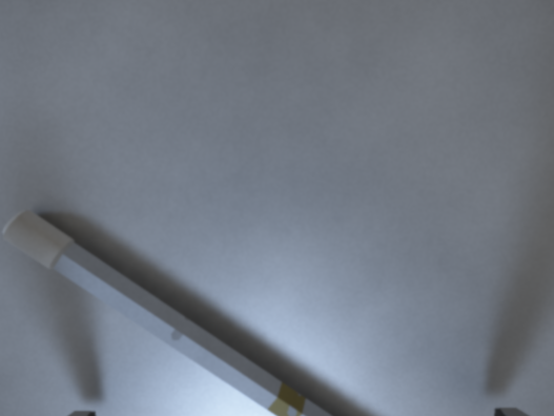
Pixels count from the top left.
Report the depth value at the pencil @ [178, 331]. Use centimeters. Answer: ~10.4 cm
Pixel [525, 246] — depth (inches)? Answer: ~4.4 in
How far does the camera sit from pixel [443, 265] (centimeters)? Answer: ~11.1 cm
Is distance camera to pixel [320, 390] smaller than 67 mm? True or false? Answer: False
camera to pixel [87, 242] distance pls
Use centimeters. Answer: ~10.7 cm
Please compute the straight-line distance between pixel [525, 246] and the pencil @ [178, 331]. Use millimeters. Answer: ~90 mm
